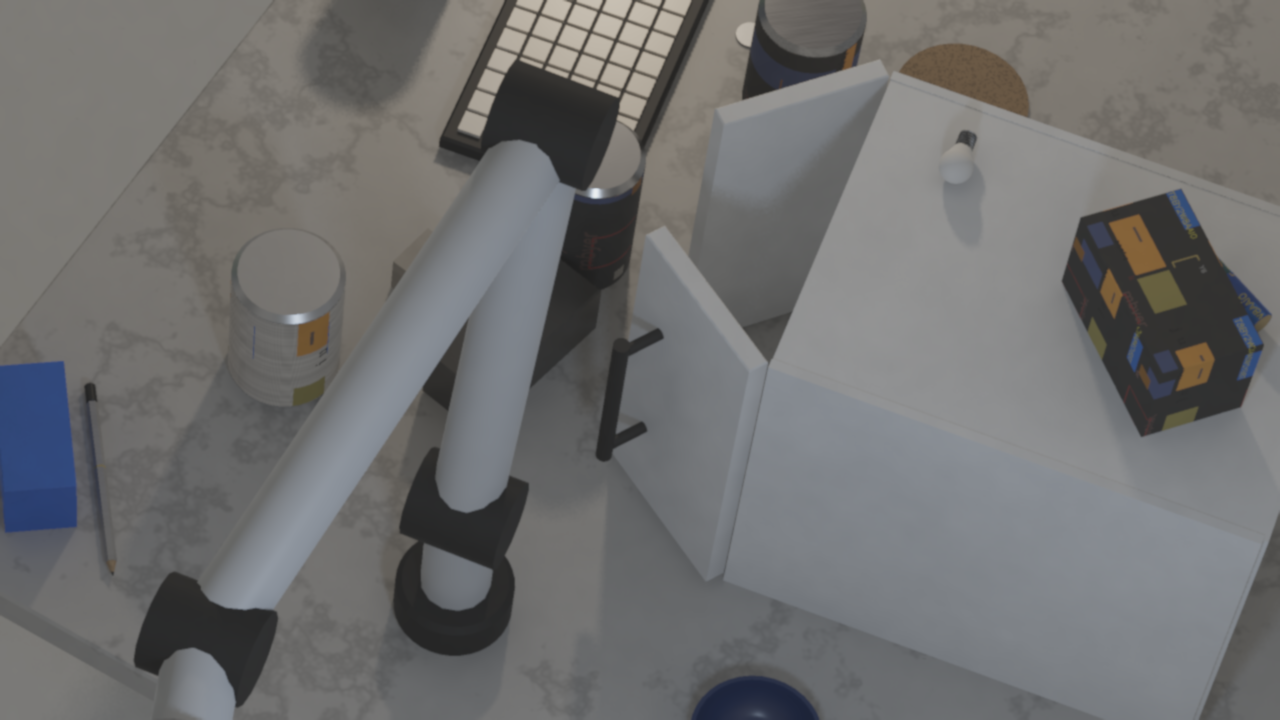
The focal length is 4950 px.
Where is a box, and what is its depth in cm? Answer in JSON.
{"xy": [1161, 312], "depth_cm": 295.7}
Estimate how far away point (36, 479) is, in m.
3.15
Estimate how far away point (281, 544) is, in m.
2.79
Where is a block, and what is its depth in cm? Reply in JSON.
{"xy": [36, 448], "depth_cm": 316.2}
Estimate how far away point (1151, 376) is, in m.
2.95
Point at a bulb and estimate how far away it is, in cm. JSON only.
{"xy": [959, 159], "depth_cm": 306.6}
